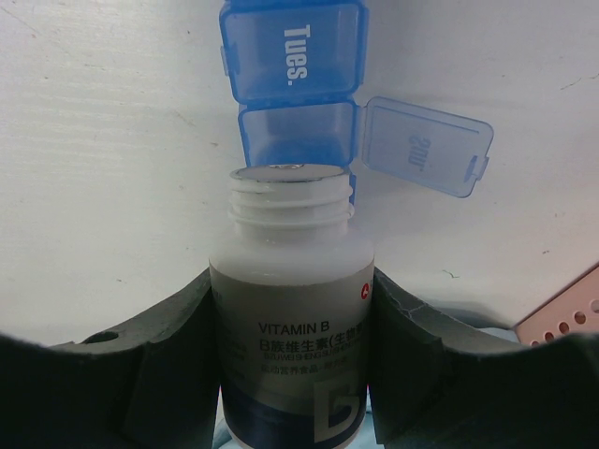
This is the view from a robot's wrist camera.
How long is the lid at (433, 149), measured along its longest visible side?
A) 7.1 centimetres B) 2.0 centimetres C) 13.3 centimetres D) 3.8 centimetres
=> D) 3.8 centimetres
Find the distance between the blue translucent pill organiser and the camera.
A) 6.2 centimetres B) 10.0 centimetres
=> B) 10.0 centimetres
